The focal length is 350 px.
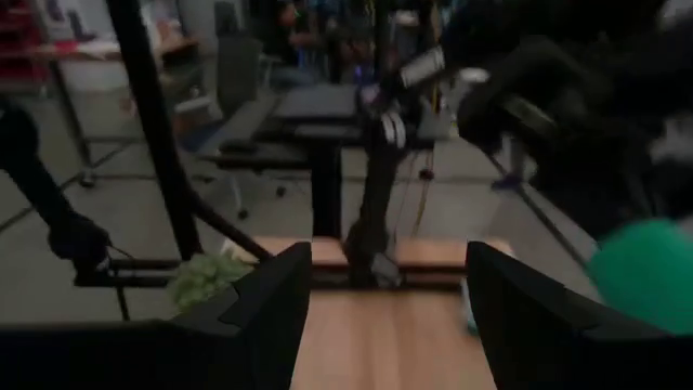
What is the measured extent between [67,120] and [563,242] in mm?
3535

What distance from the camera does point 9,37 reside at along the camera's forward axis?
3491 mm

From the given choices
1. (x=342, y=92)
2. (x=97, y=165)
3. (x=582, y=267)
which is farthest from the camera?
(x=97, y=165)

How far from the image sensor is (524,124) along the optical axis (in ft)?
0.61

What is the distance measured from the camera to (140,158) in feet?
9.66

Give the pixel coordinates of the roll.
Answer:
(648, 270)

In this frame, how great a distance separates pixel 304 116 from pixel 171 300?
2.198 feet

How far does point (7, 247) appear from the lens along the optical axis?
207.3cm

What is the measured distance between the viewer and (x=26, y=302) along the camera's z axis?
1.72 metres

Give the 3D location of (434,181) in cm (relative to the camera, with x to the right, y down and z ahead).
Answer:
(70.2, -12.7, 288.2)

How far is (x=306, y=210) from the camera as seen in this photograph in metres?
2.34

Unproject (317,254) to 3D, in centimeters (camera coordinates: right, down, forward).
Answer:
(-7.9, 14.2, 87.2)

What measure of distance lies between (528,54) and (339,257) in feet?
2.39

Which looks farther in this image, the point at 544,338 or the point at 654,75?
the point at 654,75

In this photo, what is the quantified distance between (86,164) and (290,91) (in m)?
2.28

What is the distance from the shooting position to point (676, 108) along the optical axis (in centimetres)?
20.1

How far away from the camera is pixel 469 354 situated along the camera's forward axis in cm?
64.5

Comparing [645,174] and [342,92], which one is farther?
[342,92]
